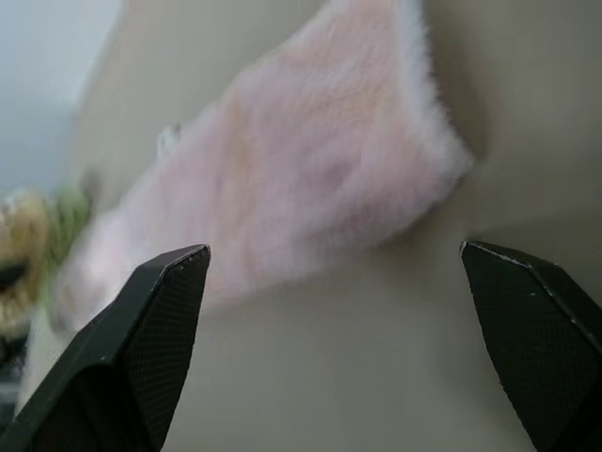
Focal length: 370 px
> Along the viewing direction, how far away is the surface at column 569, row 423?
0.062 m.
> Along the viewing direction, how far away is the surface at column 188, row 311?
0.085 m.
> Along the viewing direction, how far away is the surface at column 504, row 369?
0.078 m.
